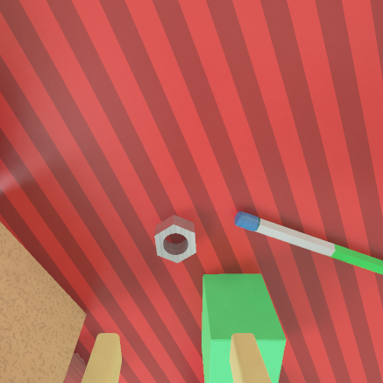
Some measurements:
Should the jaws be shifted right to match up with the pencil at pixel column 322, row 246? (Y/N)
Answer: Y
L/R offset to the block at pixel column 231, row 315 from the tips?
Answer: right 3.5 centimetres
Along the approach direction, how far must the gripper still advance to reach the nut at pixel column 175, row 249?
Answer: 8.6 centimetres
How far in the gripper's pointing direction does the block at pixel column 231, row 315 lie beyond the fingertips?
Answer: 5.2 centimetres
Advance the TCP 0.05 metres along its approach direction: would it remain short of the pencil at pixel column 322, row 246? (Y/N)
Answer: Y
